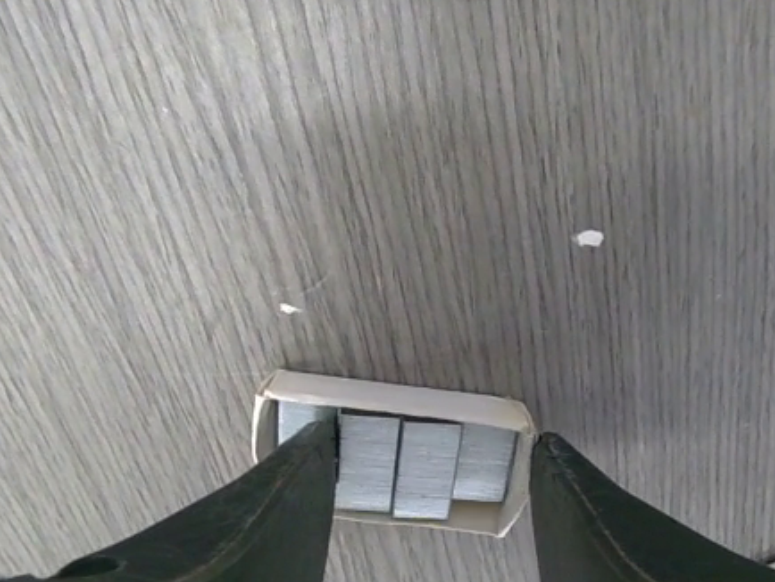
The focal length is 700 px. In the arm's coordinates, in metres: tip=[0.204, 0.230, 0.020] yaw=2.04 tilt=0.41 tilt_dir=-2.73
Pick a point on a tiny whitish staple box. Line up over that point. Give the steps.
Tiny whitish staple box: pixel (311, 390)
Going straight down, the gripper lands at: (430, 441)
Gap right in the image ~ -0.025 m
Gap up in the image ~ 0.011 m
Image right, in the arm's axes = (cos(yaw), sin(yaw)) = (cos(2.04), sin(2.04)) = (-0.452, 0.892)
Image up, in the arm's axes = (-sin(yaw), cos(yaw)) = (-0.892, -0.452)
Move = gap right * image right + gap up * image up = -0.025 * (-0.452, 0.892) + 0.011 * (-0.892, -0.452) = (0.001, -0.027) m
Goal = tip + move = (0.204, 0.230) + (0.001, -0.027) = (0.205, 0.203) m
Distance to move = sqrt(0.001**2 + (-0.027)**2) = 0.027 m
Lined up already (within 0.02 m)? 0.027 >= 0.02, so no
